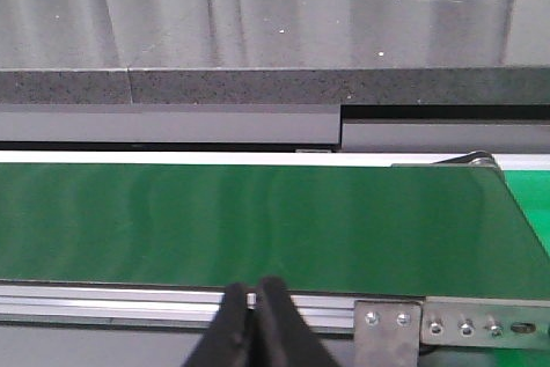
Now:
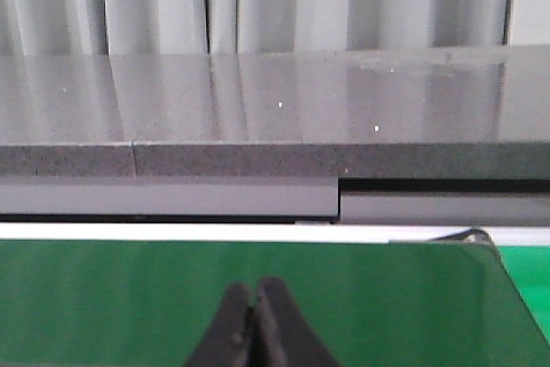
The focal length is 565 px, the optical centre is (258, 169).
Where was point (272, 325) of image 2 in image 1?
on the gripper
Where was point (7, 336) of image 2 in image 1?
[7, 254]
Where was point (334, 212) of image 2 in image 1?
[335, 140]
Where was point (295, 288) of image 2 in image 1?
[297, 210]
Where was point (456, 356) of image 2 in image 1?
[458, 271]
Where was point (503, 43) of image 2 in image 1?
out of view
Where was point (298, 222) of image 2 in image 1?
[298, 150]
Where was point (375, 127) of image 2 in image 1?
[379, 53]
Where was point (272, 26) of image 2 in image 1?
out of view
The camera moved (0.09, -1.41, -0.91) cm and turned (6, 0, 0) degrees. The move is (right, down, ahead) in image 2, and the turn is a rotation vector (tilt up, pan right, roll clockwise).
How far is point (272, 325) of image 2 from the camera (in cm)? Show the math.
Match in image 1: it moves with the camera, so can't triangulate
Estimated depth ≈ 9.3 cm
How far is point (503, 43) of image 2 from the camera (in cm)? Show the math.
Match in image 1: out of view, so can't triangulate
Estimated depth ≈ 104.9 cm
